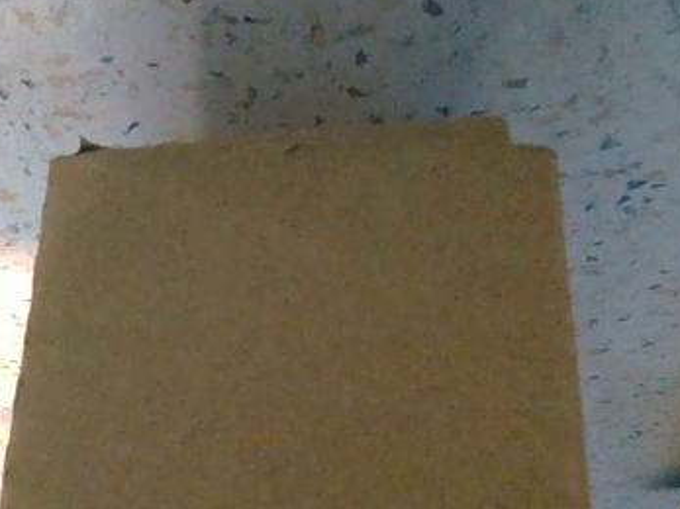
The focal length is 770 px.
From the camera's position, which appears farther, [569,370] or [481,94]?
[481,94]

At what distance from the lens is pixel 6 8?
9.1 centimetres

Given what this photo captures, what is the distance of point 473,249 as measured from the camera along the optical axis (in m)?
0.072

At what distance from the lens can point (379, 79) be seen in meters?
0.103

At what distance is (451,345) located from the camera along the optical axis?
0.227ft

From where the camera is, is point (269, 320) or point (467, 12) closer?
point (269, 320)

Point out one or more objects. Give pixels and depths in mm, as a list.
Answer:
- cardboard panel (291, 457): 66 mm

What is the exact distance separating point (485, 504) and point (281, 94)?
6.2 cm

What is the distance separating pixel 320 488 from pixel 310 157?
31 millimetres

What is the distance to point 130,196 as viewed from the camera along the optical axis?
0.074 metres

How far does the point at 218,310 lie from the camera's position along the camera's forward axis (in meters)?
0.070

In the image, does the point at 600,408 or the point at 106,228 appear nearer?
the point at 106,228

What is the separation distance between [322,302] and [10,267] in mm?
101

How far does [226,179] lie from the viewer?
7.5cm

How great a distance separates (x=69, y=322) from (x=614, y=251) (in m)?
0.102

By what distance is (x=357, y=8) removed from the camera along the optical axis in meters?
0.092

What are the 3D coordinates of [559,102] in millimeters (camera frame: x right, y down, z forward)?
(28, -20, 107)

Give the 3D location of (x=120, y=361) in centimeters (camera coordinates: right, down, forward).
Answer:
(-2.0, 1.0, 6.9)
